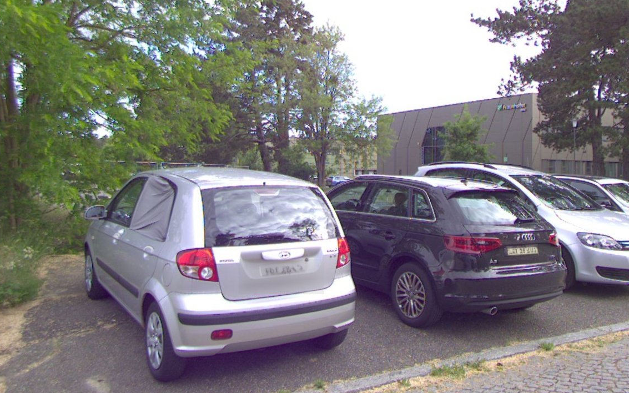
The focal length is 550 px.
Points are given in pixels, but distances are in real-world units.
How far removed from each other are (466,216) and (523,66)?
14.9 metres

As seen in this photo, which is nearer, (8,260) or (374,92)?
(8,260)

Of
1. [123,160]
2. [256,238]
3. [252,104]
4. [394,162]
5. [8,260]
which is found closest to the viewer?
[256,238]

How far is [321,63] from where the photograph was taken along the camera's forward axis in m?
45.0

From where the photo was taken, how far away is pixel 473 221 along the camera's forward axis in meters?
5.22

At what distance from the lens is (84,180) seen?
813 cm

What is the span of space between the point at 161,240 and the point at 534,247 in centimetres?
361

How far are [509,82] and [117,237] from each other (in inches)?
795

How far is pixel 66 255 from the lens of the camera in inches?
326

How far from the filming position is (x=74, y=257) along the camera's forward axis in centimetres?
823

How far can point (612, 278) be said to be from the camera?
6.93 m

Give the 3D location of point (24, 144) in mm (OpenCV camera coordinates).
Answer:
(-4039, -706, 7530)

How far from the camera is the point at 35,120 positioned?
22.1 feet

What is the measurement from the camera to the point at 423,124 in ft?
240

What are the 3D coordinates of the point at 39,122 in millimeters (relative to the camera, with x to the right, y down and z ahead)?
(-3469, -894, 6804)

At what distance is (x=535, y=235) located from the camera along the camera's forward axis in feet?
17.8

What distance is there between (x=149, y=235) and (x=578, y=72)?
17.3 meters

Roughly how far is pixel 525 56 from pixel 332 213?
19.5 metres

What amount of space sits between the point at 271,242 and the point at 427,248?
5.96 ft

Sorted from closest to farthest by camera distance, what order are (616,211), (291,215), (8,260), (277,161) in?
1. (291,215)
2. (8,260)
3. (616,211)
4. (277,161)

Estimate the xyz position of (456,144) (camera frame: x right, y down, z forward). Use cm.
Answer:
(1269, -454, 4888)

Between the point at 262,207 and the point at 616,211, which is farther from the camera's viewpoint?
the point at 616,211

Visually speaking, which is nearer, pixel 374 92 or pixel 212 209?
pixel 212 209
